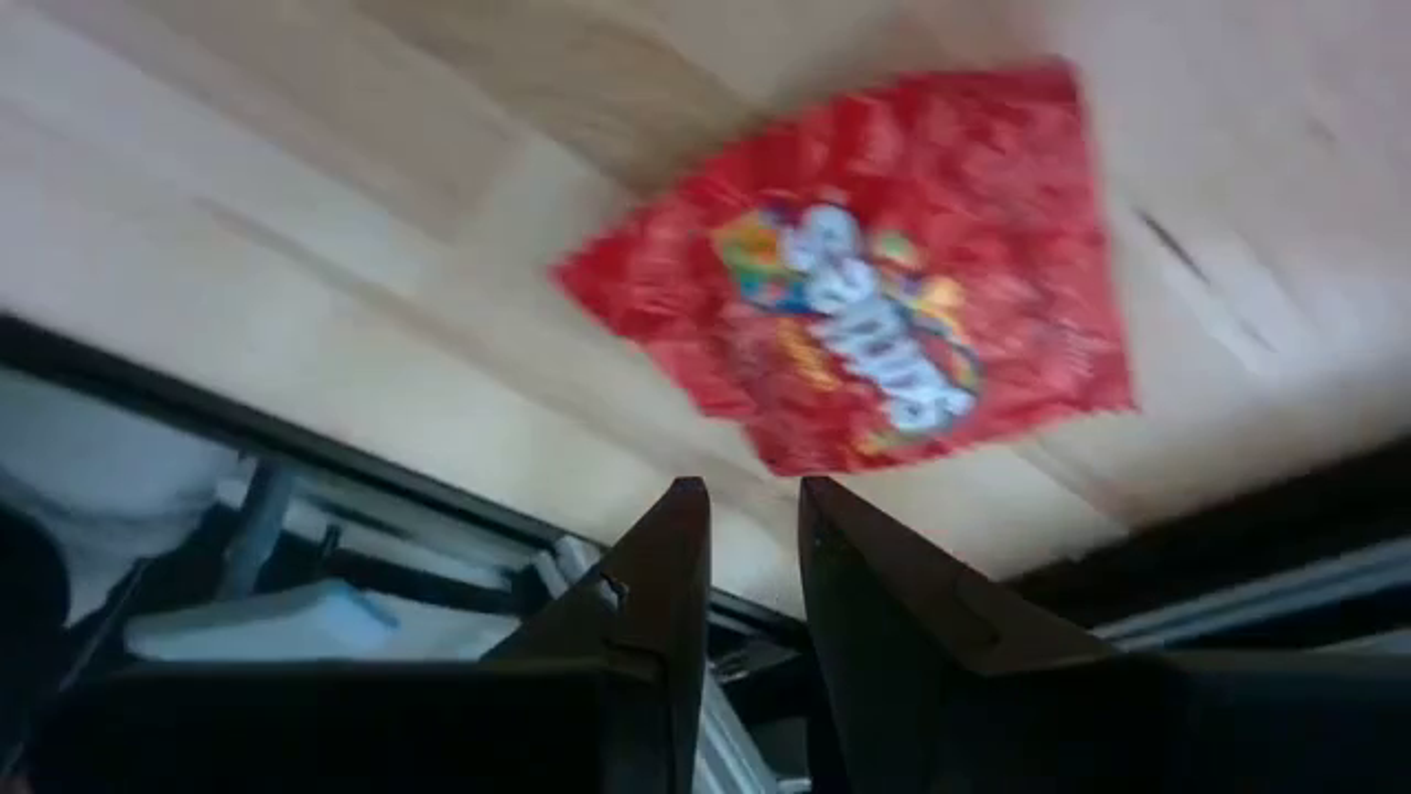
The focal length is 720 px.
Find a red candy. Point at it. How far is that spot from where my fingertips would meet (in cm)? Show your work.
Where the fingertips would meet: at (771, 515), depth ≈ 10.9 cm
Red candy: at (860, 287), depth ≈ 11.3 cm
Forward = object depth - fingertip depth = 11.3 - 10.9 = 0.4 cm
Right of the fingertips ≈ 1.4 cm
Down from the fingertips ≈ -3.5 cm
Total distance = √(forward² + right² + down²) = √(0.4² + 1.4² + (-3.5)²) = 3.8 cm
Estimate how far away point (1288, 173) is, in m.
0.10
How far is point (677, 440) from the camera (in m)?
0.17
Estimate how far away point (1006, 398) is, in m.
0.13
